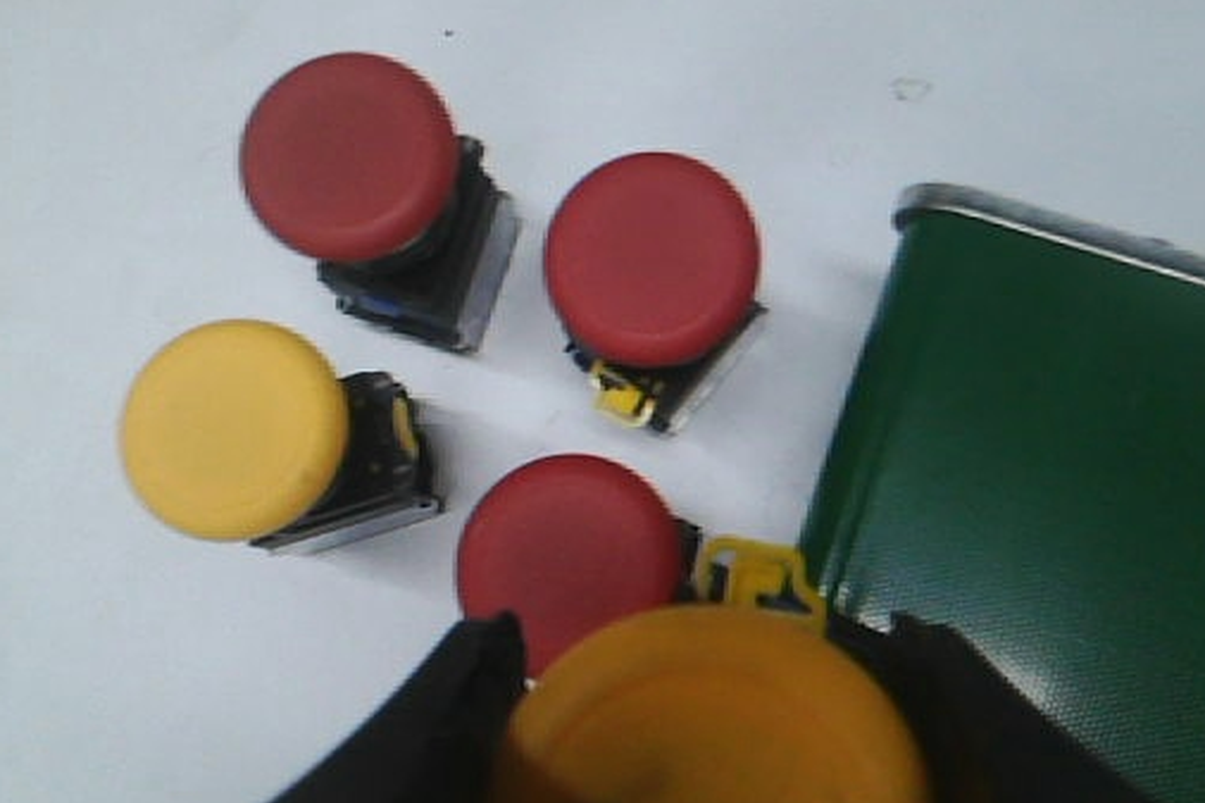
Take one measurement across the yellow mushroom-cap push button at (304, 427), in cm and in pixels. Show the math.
Physical span ~ 5.7 cm
Opposite edges: (124, 465), (410, 405)
Apparent span = sqrt((410 - 124)**2 + (465 - 405)**2) = 292 px
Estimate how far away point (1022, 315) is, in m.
0.20
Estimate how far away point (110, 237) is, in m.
0.28
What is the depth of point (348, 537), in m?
0.26
